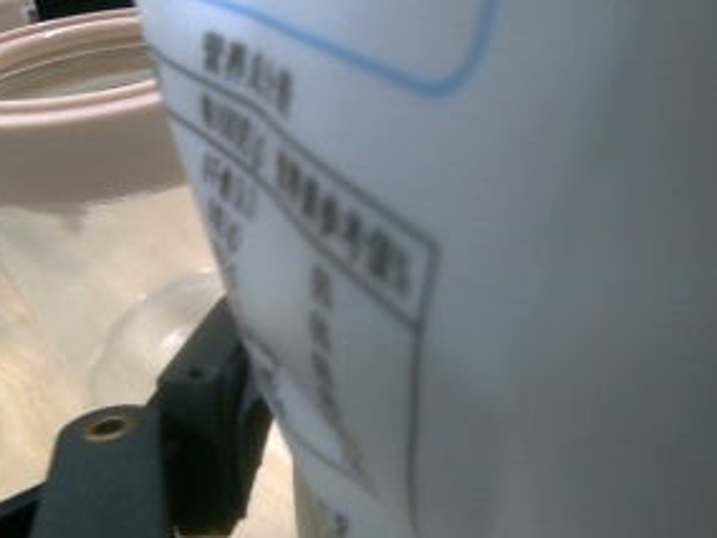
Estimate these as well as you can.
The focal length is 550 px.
**Question:** Which object has the greater depth, the surface at column 130, row 66 or the surface at column 130, row 425? Reply in plain English.
**Answer:** It would be the surface at column 130, row 66.

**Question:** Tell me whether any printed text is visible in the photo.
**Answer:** Yes, there is blurry dark printing on the white package.

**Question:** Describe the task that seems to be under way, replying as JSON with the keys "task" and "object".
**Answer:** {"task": "gripping or handling an item at a table", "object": "white printed package"}

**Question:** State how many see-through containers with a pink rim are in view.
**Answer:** Just one.

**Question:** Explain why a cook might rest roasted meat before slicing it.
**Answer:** Resting lets the juices settle back through the meat, so less runs out when it is cut.

